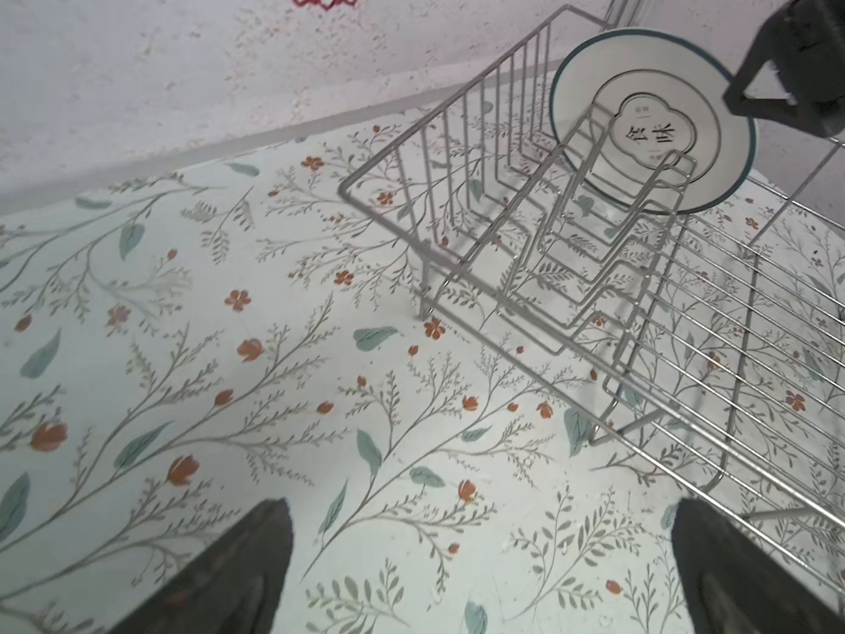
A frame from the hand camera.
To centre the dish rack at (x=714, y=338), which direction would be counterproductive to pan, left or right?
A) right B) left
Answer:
B)
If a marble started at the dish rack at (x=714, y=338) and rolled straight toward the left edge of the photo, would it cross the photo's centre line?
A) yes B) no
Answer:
A)
